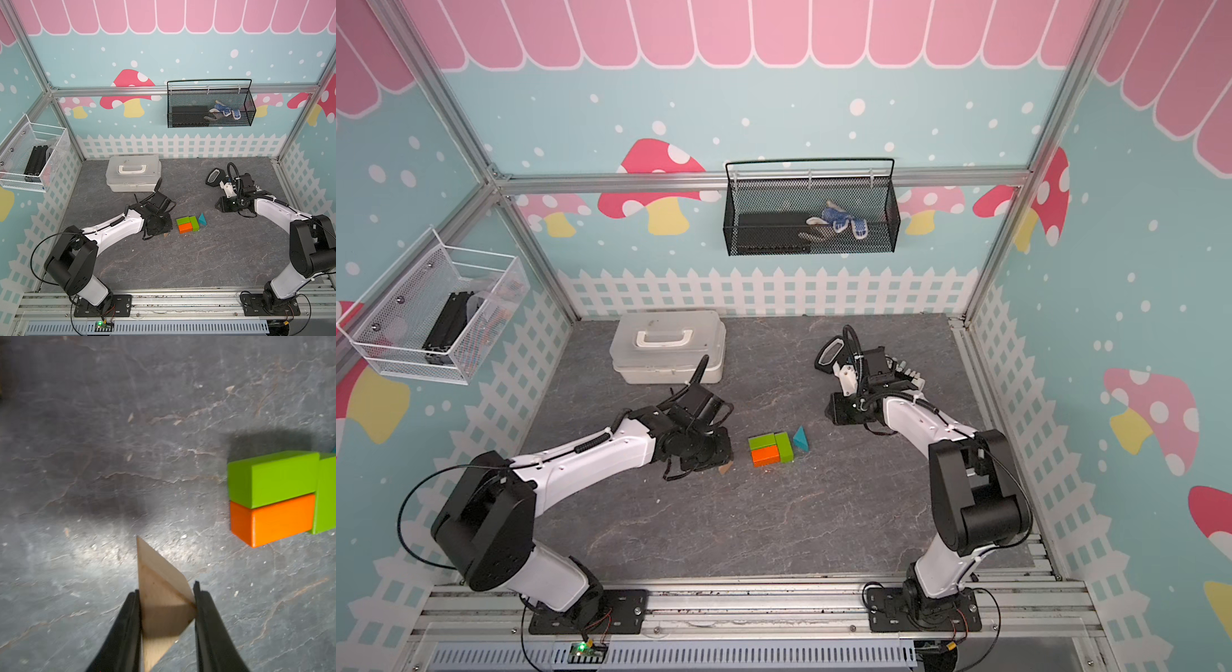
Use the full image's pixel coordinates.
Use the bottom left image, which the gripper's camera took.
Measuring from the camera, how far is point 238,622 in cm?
20.6

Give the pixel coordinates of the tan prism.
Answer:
[160,569]

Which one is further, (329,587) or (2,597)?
(329,587)

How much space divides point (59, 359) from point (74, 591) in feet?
0.482

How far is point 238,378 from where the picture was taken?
0.140 meters

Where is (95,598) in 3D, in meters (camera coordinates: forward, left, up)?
(0.151, 0.058, -0.071)

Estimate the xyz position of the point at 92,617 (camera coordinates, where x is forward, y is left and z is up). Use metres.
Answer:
(0.155, 0.062, -0.086)

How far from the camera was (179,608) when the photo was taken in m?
0.090

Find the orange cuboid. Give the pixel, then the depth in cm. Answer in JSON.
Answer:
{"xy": [272, 519], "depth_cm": 14.5}

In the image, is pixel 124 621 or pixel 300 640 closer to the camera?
pixel 124 621

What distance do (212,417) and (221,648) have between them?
5.23 inches

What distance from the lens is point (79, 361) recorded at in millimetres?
110

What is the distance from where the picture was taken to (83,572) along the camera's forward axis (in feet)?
0.470

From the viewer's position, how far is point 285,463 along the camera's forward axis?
135 mm

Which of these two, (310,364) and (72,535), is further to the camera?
(310,364)

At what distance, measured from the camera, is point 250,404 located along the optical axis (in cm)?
14.8

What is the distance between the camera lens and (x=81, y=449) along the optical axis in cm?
12.2

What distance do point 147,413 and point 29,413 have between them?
7.1 cm

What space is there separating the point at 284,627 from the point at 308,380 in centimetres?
25.0
